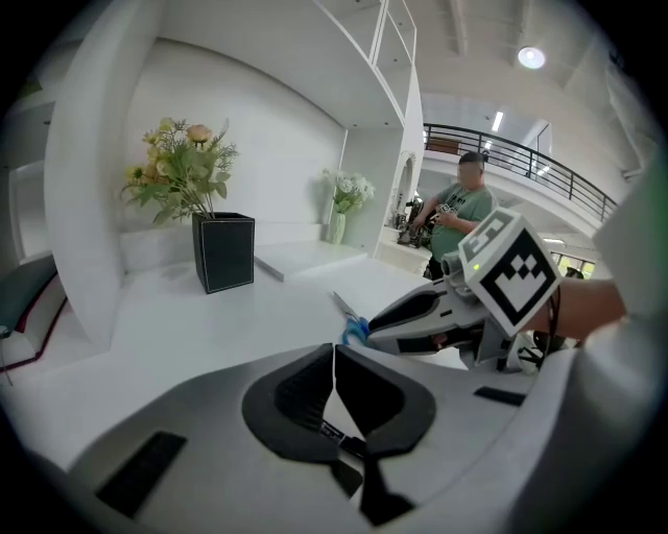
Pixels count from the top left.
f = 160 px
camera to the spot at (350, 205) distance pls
Roughly 0.542 m.
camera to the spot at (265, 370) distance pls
Roughly 0.061 m.
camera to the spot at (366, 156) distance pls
Roughly 0.524 m.
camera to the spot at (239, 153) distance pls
Roughly 0.305 m.
